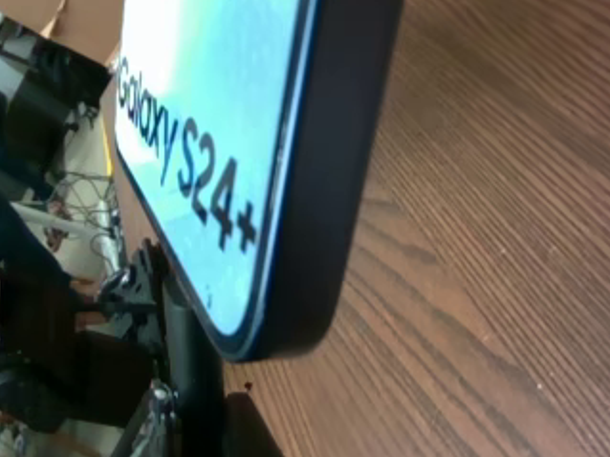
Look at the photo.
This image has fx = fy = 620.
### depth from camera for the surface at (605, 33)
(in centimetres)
~30.7 centimetres

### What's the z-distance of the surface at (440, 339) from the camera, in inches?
~12.7 inches

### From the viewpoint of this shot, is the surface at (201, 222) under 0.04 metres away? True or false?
false

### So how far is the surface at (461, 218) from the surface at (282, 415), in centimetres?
~16.2 centimetres

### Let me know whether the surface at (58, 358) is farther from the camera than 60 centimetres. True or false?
false

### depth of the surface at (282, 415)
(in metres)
~0.388 metres

